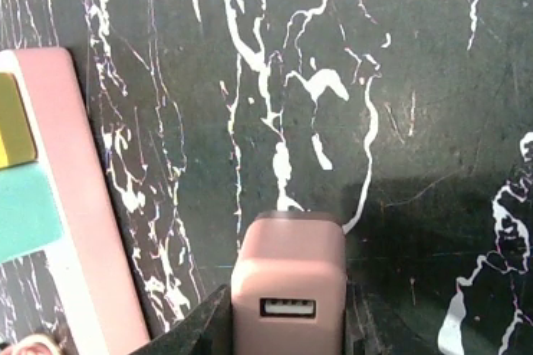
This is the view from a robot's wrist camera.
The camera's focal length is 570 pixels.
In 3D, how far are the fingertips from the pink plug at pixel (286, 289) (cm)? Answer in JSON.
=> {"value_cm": 2.6}
